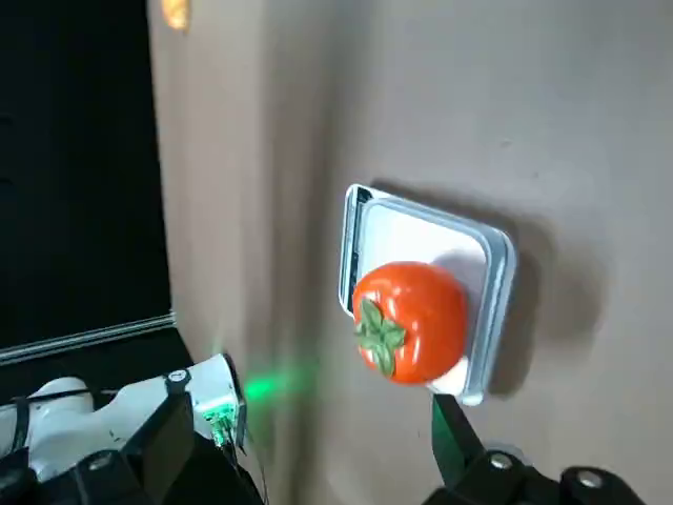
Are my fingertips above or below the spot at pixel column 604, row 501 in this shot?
Above
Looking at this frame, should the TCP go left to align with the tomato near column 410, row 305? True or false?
False
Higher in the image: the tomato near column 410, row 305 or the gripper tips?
The tomato near column 410, row 305
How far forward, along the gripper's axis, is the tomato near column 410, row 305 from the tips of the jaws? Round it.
11 cm
